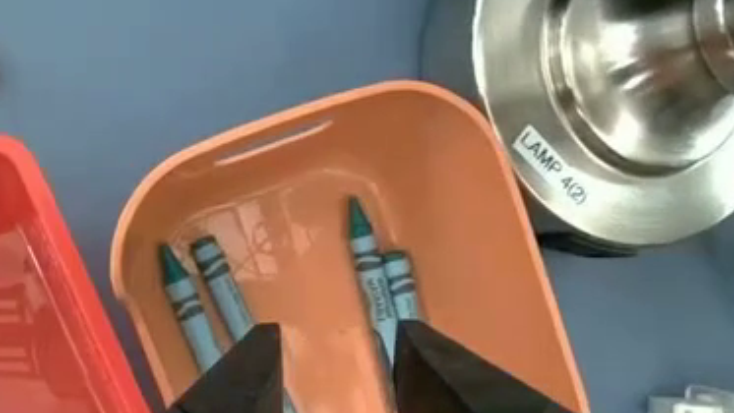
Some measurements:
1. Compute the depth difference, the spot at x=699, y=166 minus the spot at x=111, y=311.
0.040 m
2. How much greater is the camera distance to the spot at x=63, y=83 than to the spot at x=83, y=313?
0.052 m
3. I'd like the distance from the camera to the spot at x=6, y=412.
0.173 m
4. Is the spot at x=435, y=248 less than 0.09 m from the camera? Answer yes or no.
No
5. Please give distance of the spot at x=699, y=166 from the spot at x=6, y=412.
0.233 m
